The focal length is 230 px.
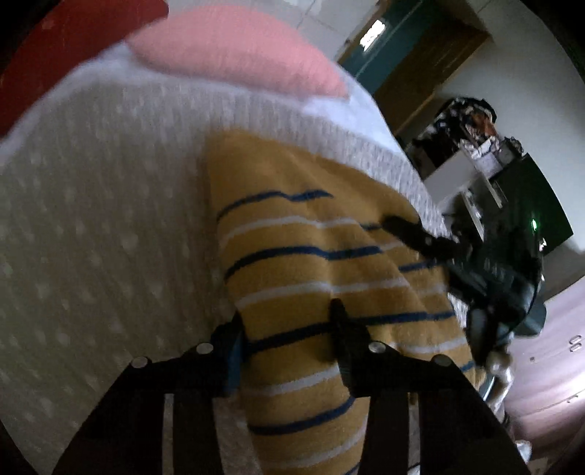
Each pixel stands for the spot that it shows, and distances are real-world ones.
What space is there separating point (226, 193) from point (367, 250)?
10.4 cm

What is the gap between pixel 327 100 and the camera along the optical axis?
1.734 ft

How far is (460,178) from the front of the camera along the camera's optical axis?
1.257 m

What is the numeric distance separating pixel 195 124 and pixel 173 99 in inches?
3.17

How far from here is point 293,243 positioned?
128 millimetres

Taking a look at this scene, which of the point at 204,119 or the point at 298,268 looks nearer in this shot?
the point at 298,268

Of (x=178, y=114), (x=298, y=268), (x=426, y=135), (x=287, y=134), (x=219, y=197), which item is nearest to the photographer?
(x=298, y=268)

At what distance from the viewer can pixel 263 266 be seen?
0.121 meters

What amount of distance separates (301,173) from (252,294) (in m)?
0.102

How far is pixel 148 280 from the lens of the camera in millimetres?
150

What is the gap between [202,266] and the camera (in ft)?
0.579

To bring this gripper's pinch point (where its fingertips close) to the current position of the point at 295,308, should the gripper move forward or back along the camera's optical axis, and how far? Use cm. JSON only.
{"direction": "back", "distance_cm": 2.0}

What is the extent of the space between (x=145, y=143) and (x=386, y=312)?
11.41 inches

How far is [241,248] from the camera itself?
129 millimetres

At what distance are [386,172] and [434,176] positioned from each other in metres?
1.465

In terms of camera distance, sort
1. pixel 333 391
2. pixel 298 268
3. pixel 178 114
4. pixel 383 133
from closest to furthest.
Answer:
pixel 333 391, pixel 298 268, pixel 178 114, pixel 383 133

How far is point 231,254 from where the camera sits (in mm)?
130

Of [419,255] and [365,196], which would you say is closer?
[419,255]

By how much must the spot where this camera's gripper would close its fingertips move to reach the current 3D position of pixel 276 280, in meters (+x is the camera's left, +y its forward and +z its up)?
(0.007, -0.014, 0.016)

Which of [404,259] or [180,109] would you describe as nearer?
[404,259]

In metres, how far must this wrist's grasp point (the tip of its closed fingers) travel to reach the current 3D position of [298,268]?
0.025

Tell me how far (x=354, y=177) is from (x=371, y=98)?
0.937 metres

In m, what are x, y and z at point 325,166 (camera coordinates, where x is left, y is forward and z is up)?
(-0.033, 0.200, 0.075)

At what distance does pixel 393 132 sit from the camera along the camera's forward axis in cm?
215.1

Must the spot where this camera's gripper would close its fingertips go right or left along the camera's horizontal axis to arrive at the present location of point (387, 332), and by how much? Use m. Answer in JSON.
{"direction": "right", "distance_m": 0.057}

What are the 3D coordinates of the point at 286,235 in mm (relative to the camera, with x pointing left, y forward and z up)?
(2, 130, 6)

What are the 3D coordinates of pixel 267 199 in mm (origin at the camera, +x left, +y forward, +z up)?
(15, 143, 30)
